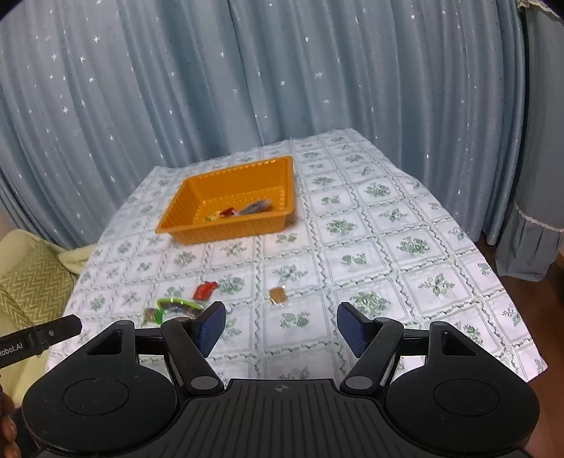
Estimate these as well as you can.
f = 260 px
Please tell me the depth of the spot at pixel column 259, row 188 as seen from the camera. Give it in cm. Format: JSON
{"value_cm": 61.2}
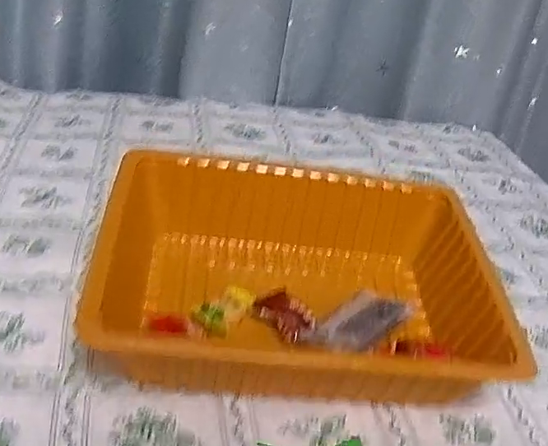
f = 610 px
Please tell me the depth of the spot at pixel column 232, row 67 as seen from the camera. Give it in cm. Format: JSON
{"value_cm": 79.2}
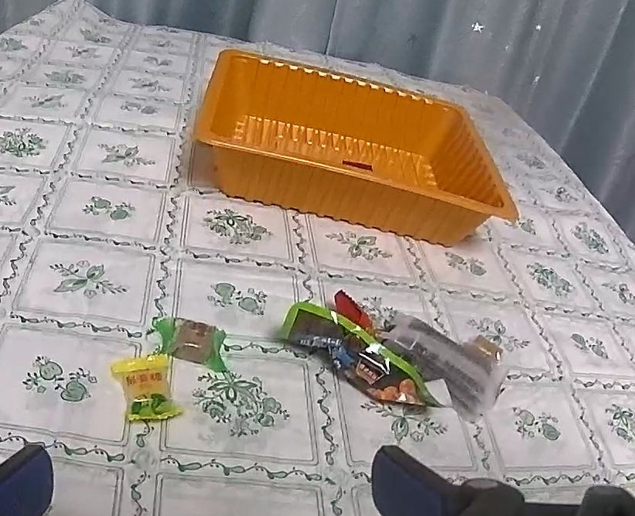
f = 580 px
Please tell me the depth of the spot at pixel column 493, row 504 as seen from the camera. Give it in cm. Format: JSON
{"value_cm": 9.1}
